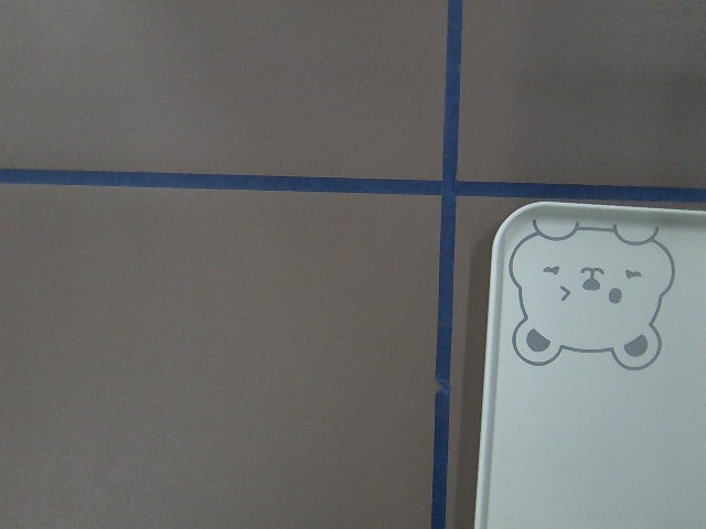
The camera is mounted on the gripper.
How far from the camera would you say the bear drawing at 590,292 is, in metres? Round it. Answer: Approx. 0.35m.
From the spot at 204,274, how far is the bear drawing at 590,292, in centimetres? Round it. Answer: Approx. 26cm.
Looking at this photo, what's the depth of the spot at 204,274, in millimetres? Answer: Approx. 349mm.
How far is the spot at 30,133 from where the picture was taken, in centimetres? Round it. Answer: Approx. 35cm.
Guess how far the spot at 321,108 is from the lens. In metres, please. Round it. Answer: Approx. 0.35m.
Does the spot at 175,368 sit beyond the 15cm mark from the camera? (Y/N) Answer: Y.
